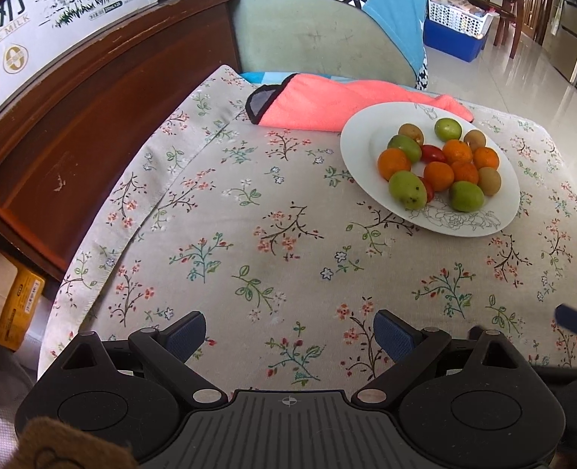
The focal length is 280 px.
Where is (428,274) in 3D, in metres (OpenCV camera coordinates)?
(0.111, 0.031, 0.201)

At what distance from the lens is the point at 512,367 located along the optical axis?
57 mm

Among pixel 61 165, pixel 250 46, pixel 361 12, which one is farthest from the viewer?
pixel 250 46

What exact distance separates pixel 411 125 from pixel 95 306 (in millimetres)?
363

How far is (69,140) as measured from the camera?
0.199 meters

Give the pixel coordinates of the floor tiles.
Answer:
(524, 77)

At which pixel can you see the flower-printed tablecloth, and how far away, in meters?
(252, 220), 0.245 meters

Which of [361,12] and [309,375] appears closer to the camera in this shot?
[309,375]

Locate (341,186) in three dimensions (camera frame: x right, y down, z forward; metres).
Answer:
(0.049, -0.046, 0.259)

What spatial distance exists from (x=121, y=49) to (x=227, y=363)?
30.8 centimetres

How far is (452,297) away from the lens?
189 millimetres

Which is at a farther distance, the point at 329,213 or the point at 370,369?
the point at 329,213

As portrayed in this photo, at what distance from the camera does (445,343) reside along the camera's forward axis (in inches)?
3.08

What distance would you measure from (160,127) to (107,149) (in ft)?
0.241

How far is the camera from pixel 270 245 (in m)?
0.231

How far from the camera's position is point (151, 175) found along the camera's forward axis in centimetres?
27.5

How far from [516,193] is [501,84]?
1515mm

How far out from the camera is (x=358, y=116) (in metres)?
0.295

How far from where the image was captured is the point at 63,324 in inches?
7.28
